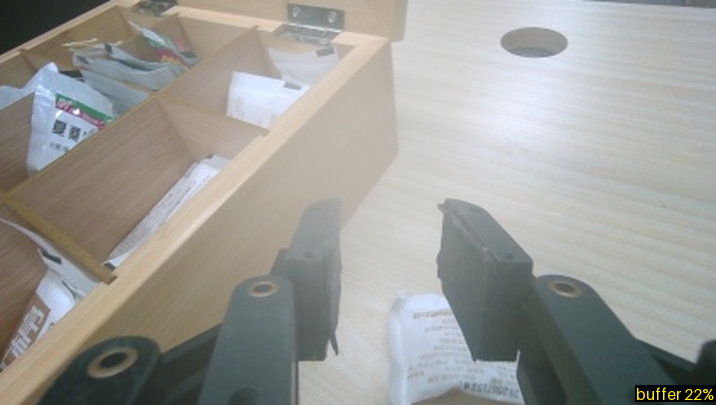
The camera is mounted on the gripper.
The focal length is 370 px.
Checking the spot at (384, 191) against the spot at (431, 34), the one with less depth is the spot at (384, 191).
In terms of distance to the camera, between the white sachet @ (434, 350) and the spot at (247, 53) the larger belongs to the spot at (247, 53).
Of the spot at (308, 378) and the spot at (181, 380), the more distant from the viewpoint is the spot at (308, 378).
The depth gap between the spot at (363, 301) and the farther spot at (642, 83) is 7 cm.
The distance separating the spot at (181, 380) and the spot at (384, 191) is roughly 16 cm.
